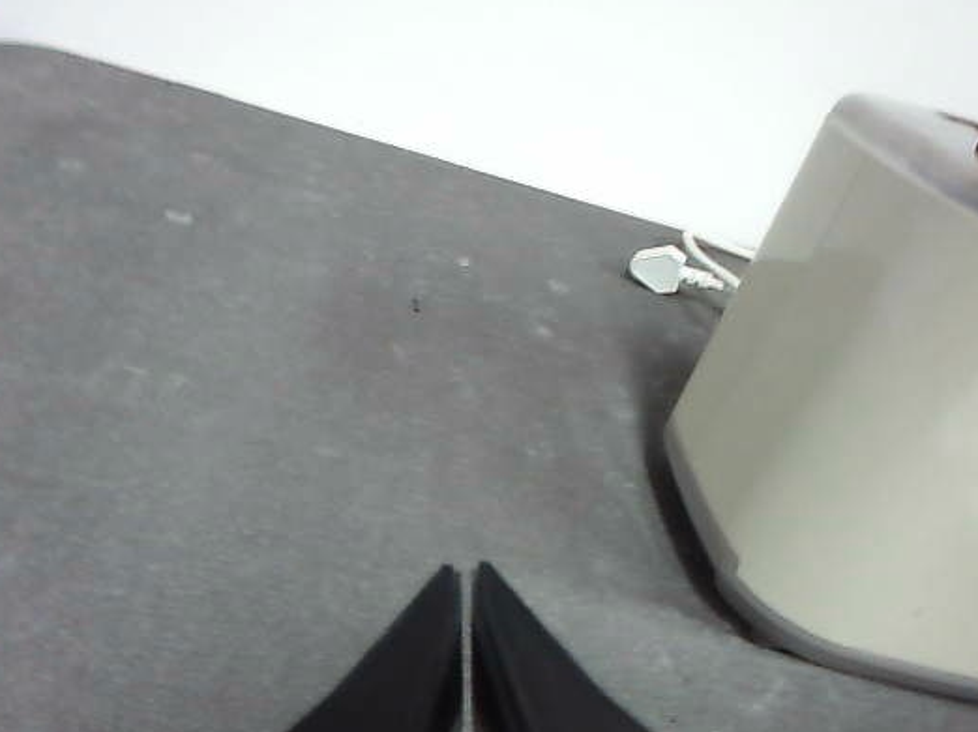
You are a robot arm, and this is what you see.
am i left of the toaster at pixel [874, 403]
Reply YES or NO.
YES
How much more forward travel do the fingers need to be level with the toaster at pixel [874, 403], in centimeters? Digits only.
14.9
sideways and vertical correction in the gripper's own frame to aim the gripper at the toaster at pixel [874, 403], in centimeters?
right by 12.9, then down by 3.1
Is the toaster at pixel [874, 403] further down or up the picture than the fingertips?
up
